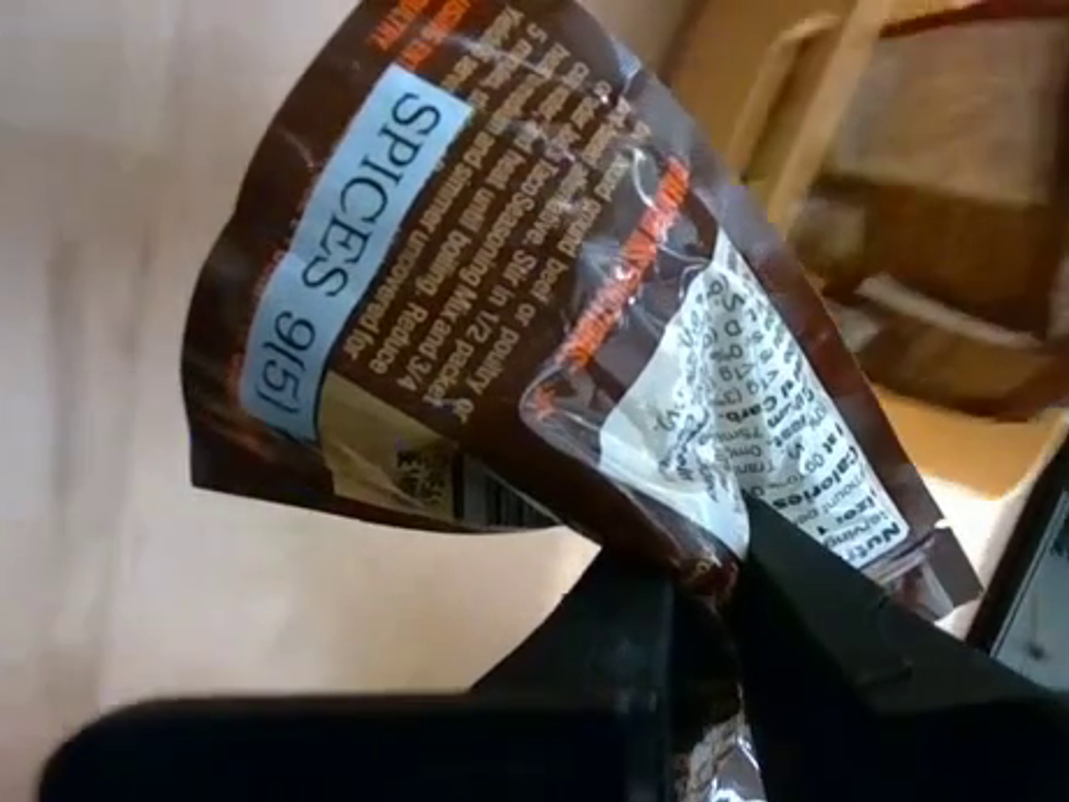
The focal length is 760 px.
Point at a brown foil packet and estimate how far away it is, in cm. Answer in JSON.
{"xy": [504, 290], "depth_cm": 7.6}
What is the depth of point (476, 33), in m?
0.075
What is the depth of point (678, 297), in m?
0.085
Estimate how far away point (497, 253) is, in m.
0.076
